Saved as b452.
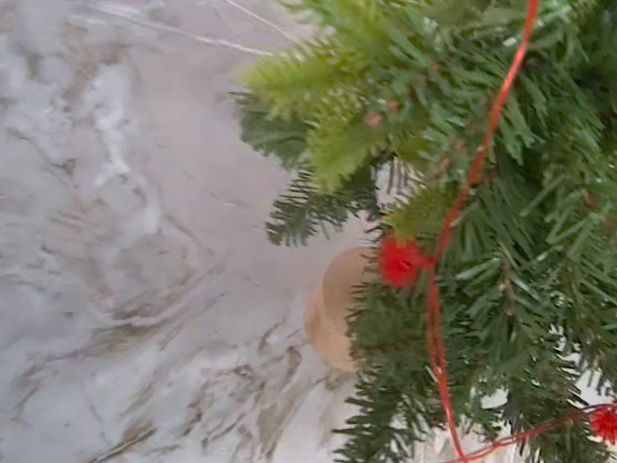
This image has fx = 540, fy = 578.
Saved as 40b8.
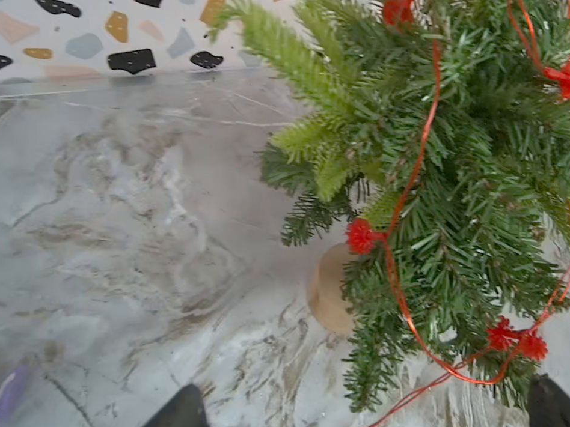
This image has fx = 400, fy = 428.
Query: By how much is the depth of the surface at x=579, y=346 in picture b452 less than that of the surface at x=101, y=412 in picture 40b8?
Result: 0.162 metres.
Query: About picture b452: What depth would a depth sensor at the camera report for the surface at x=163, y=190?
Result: Roughly 0.441 metres.
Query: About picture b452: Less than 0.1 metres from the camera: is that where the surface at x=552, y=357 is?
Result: No.
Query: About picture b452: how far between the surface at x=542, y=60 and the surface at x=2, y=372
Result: Roughly 0.333 metres.
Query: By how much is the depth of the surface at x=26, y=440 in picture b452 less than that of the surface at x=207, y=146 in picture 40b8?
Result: 0.190 metres.
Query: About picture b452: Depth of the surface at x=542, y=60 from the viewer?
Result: Roughly 0.165 metres.
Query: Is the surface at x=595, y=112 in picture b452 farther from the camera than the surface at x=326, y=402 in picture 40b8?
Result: No.
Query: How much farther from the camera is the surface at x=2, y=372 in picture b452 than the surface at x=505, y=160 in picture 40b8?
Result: 0.140 metres.
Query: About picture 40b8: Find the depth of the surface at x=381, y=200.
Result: Roughly 0.226 metres.
